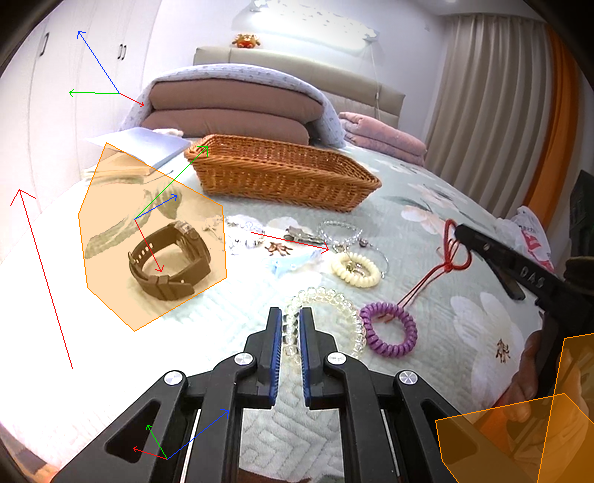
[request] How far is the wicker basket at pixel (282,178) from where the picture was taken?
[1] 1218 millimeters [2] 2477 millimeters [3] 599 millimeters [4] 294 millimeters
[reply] [4]
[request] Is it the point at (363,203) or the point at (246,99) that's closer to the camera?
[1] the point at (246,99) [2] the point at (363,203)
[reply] [2]
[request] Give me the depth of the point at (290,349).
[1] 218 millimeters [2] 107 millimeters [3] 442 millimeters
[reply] [2]
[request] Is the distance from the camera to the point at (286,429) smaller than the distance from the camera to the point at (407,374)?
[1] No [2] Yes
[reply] [1]
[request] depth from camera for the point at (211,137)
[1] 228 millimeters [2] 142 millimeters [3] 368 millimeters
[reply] [3]
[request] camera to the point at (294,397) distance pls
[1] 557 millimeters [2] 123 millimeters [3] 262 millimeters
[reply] [2]
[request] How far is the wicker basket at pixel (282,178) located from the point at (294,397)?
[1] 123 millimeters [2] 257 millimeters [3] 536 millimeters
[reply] [2]
